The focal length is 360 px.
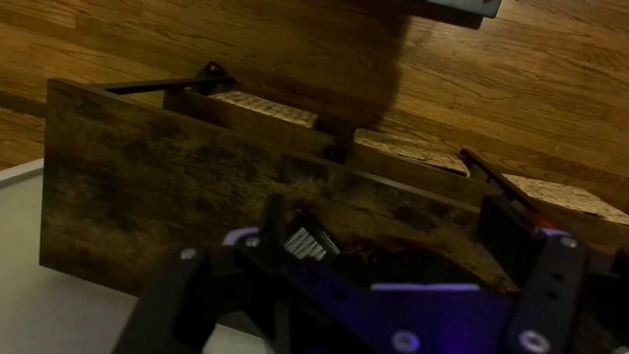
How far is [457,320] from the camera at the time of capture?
0.085m

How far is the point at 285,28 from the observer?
123.5 cm

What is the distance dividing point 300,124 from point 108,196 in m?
0.525

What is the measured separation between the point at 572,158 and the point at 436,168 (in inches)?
28.13

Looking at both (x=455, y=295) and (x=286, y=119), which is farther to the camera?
(x=286, y=119)

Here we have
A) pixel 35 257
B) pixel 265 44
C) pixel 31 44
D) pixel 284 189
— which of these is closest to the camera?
pixel 284 189

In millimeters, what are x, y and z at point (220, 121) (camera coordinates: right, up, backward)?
(-247, 145, -924)

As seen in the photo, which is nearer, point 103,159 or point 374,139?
point 103,159

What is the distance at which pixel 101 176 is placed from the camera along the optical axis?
60.5 cm

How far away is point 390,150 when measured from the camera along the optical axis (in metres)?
1.002

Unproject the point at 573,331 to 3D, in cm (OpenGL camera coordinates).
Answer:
(5.1, -3.0, -7.2)

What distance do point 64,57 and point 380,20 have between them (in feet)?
3.861

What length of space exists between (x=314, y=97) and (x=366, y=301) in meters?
1.250

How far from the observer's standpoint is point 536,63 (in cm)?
117.9

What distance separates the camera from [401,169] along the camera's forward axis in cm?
87.6

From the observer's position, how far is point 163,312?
0.084 meters

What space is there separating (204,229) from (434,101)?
0.944 meters

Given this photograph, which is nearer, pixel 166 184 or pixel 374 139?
pixel 166 184

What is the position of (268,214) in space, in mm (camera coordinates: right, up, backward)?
(-18, -13, -132)

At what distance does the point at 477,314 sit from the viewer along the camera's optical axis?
0.286 ft

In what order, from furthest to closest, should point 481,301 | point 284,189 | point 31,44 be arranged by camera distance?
1. point 31,44
2. point 284,189
3. point 481,301

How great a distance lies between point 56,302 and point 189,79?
0.624m

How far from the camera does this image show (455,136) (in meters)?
1.275
